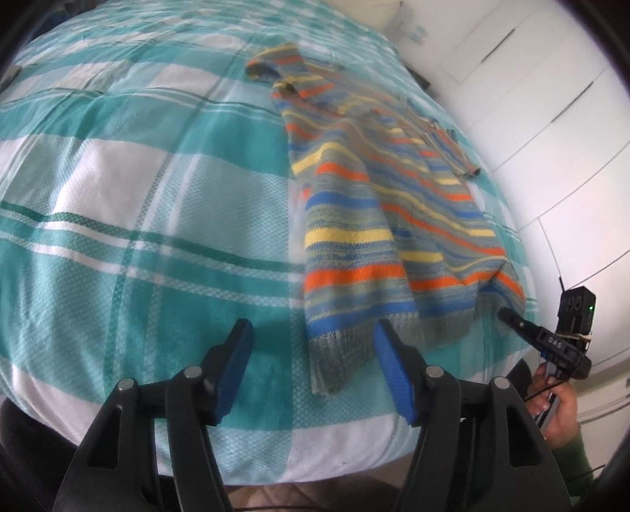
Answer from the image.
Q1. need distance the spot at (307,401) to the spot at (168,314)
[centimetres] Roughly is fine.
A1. The 3D distance between the spot at (307,401) and the spot at (168,314) comes to 8 centimetres.

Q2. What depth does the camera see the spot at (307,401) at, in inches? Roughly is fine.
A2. Relative to the camera, the spot at (307,401) sits at a depth of 4 inches.

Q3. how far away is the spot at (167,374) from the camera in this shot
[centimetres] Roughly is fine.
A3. The camera is separated from the spot at (167,374) by 9 centimetres.

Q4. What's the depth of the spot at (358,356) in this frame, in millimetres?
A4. Looking through the camera, the spot at (358,356) is about 129 millimetres away.

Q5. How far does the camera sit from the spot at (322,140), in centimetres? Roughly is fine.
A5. The range from the camera to the spot at (322,140) is 20 centimetres.

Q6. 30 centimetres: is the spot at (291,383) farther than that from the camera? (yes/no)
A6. No.

